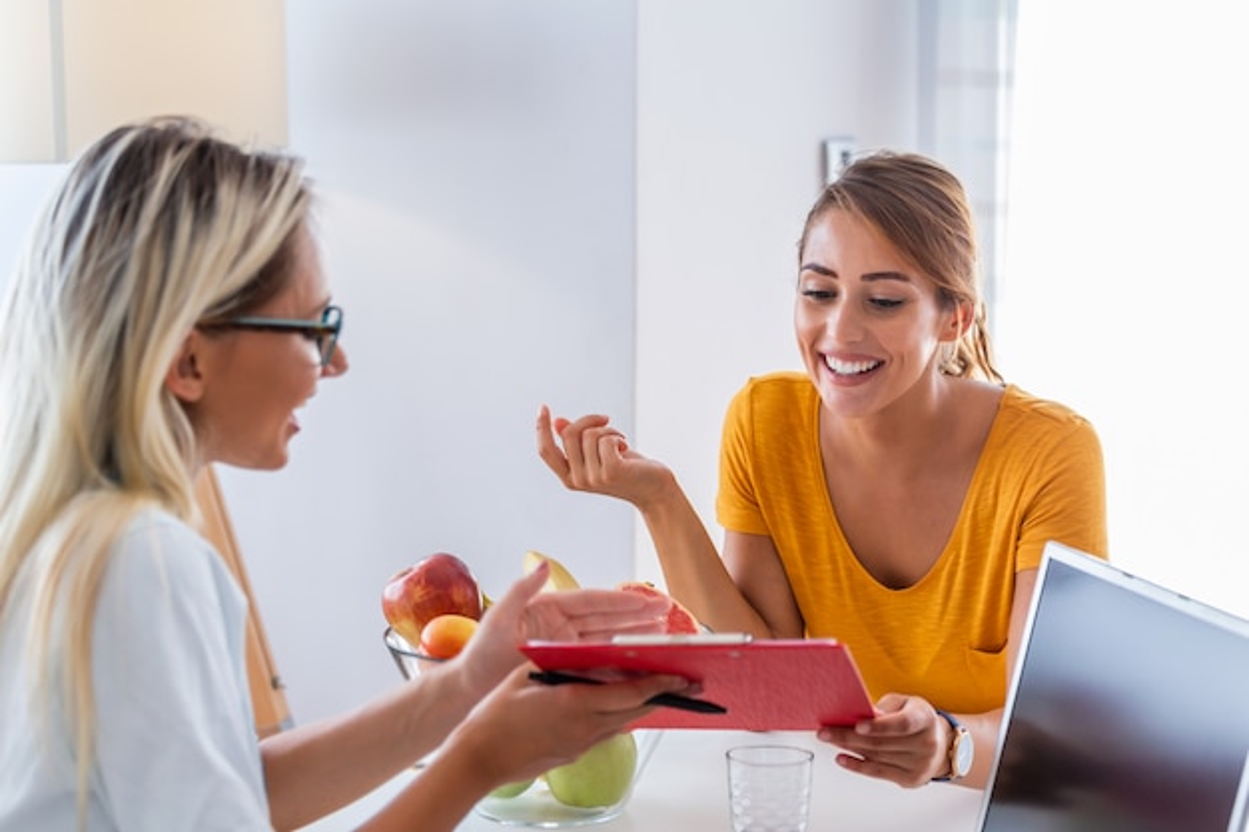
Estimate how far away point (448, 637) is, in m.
1.435
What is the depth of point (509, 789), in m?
1.487
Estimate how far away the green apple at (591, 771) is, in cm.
146.1
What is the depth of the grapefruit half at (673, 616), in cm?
152.6
